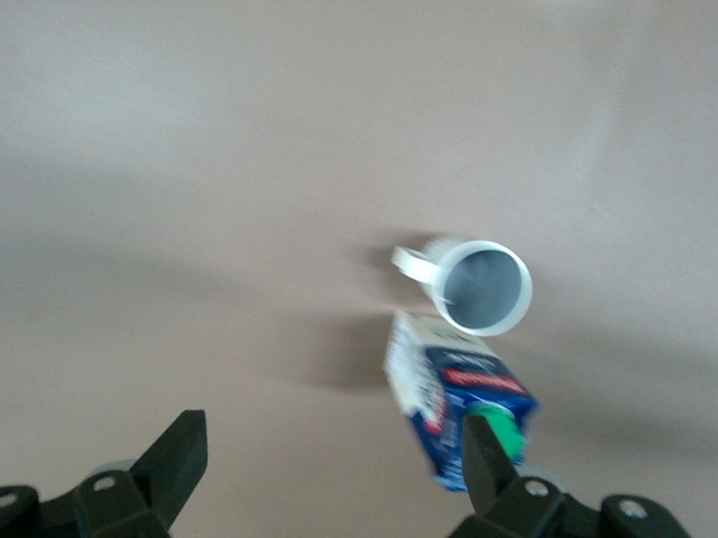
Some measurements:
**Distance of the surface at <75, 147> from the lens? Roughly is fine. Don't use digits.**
forty-two centimetres

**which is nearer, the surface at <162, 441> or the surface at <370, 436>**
the surface at <162, 441>

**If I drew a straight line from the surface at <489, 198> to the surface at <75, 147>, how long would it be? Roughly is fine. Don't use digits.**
forty-two centimetres

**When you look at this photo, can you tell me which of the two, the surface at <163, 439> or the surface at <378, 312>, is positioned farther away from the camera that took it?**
the surface at <378, 312>

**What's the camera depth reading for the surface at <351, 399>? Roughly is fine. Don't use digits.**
forty-nine centimetres

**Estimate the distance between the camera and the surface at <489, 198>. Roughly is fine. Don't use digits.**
forty-six centimetres

